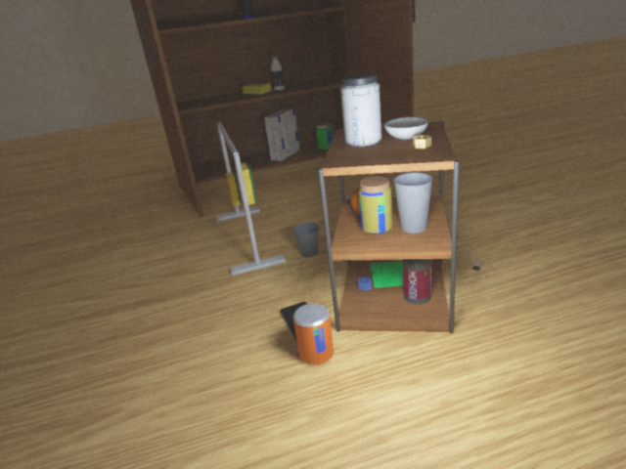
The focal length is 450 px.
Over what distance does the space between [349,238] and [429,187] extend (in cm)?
20.3

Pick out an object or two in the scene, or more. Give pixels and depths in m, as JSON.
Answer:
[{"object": "can", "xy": [313, 334], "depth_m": 0.897}, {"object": "bottle", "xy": [417, 280], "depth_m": 1.029}, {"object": "jar", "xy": [375, 204], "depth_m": 0.954}]

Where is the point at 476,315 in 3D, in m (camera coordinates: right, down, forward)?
(0.373, 0.184, 1.022)

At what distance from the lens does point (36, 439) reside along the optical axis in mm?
850

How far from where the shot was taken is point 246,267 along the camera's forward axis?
1310 millimetres

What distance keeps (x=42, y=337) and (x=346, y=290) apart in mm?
779

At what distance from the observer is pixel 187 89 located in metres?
2.125

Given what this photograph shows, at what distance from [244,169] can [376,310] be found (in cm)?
50.9

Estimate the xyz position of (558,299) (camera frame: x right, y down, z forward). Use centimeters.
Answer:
(56.8, 15.0, 103.8)

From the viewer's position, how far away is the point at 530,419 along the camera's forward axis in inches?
30.13

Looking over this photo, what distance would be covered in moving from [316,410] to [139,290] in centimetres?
69.6

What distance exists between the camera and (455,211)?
0.844m

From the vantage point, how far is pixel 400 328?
0.999 meters

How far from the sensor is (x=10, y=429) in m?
0.879

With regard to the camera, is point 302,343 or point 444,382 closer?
point 444,382

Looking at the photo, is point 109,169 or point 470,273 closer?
point 470,273

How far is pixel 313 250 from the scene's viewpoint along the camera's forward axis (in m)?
1.334

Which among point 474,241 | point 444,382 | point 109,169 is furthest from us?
point 109,169
